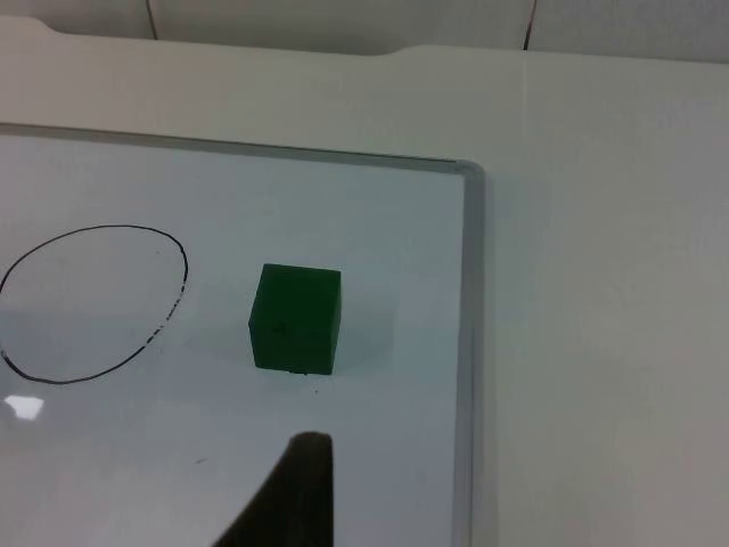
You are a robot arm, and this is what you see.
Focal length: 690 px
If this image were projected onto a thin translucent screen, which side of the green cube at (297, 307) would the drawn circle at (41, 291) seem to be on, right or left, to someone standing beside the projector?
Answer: left
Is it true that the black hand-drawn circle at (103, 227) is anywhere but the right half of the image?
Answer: yes
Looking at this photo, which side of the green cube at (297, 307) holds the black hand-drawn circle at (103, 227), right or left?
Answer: left
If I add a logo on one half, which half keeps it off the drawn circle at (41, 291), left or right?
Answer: right
